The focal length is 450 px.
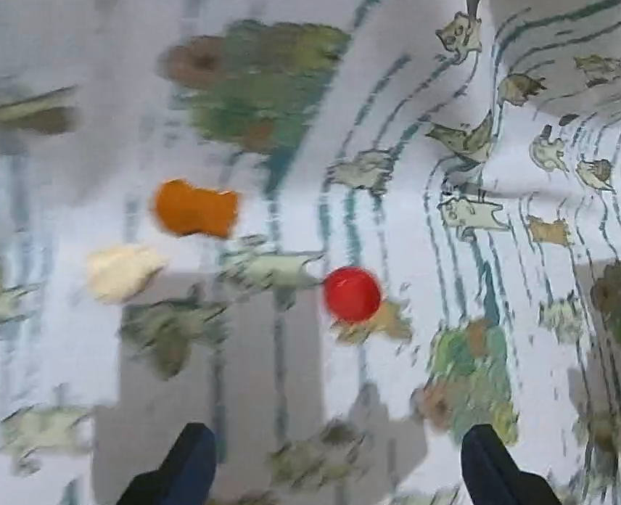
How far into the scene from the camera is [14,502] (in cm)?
14.8

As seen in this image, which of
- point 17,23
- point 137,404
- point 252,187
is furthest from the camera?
point 252,187

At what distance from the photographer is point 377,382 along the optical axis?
0.691 feet

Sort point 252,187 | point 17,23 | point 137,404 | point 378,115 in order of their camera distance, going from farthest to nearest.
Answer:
1. point 252,187
2. point 378,115
3. point 137,404
4. point 17,23

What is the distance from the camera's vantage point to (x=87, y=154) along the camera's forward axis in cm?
17.8

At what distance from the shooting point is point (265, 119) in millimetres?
184

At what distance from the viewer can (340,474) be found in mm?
186

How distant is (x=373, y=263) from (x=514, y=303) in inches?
3.62

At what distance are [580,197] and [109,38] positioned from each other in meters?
0.307

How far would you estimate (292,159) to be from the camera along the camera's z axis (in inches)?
8.52

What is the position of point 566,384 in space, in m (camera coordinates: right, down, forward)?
(0.155, 0.076, 0.229)

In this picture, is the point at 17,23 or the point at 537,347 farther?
the point at 537,347

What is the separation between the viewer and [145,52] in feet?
0.469

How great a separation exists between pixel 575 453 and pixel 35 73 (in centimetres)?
31.7

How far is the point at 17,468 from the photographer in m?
0.157

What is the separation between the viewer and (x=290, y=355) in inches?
8.25

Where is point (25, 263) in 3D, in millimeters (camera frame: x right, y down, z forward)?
(-153, 1, 203)

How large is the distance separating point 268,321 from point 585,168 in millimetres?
266

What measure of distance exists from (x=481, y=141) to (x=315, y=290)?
4.67 inches

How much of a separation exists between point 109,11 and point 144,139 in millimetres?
74

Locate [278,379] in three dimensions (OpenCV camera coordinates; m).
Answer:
(-0.015, 0.059, 0.203)

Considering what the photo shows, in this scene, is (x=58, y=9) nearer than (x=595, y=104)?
Yes
